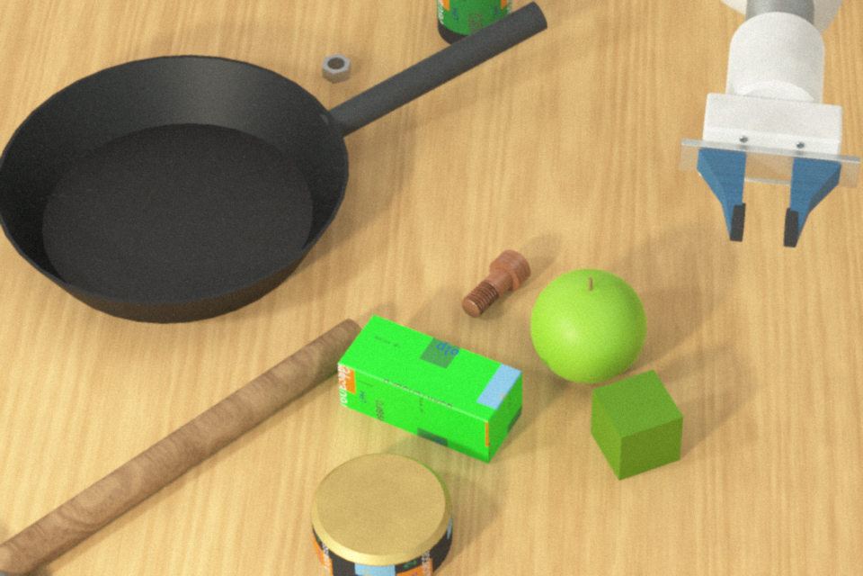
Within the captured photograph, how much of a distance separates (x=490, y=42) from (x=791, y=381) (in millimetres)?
327

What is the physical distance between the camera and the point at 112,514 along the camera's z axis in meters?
1.494

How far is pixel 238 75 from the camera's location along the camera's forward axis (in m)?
1.727

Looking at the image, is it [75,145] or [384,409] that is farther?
[75,145]

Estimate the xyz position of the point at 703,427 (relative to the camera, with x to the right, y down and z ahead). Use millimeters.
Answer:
(172, 88, 1549)

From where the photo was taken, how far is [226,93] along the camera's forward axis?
5.687ft

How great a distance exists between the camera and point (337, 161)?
166.6 centimetres

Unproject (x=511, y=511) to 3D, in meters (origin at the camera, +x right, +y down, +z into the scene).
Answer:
(0.050, 0.138, 1.506)

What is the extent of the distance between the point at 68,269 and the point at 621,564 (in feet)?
1.433

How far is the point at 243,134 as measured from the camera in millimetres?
1735

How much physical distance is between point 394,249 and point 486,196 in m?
0.081

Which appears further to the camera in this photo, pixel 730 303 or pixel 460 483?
pixel 730 303

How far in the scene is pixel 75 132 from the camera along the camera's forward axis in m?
1.718

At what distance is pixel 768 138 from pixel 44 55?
595 mm

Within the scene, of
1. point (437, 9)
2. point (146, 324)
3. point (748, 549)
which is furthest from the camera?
point (437, 9)

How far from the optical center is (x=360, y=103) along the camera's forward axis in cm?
168.9

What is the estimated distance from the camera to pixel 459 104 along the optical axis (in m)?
1.757
